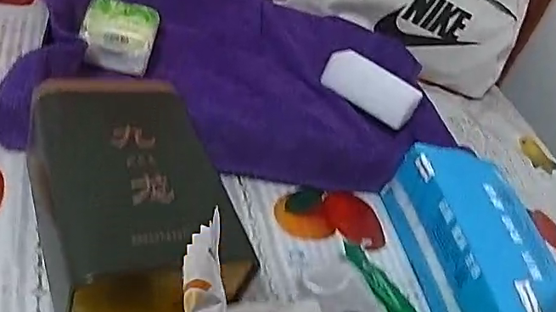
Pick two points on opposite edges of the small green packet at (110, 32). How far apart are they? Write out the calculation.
Physical size ≈ 5.5 cm
Edge pixels: (80, 24), (154, 46)
Size in pixels = √((154 − 80)² + (46 − 24)²) = 77 px
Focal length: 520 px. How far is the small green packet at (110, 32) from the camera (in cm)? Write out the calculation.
Distance = focal length × physical size / size in pixels = 520 × 5.5 / 77 = 37.1 cm
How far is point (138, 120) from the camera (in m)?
0.24
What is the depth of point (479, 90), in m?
0.57
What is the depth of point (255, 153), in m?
0.32
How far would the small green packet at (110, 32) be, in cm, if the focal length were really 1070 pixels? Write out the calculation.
Distance = focal length × physical size / size in pixels = 1070 × 5.5 / 77 = 76.4 cm
